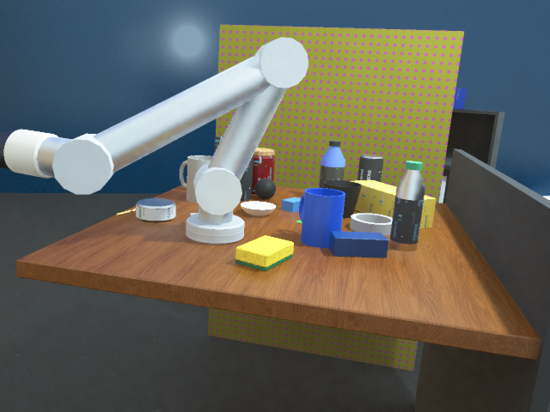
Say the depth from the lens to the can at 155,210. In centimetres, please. 99.9 cm from the camera.
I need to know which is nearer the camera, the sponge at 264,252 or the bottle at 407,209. The sponge is nearer the lens.
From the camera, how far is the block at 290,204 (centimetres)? Estimated at 117.7 cm.
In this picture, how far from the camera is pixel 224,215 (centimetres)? The depth is 90.7 cm.
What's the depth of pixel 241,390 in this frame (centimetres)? Close to 157.4 cm.
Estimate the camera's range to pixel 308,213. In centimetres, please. About 91.8 cm.
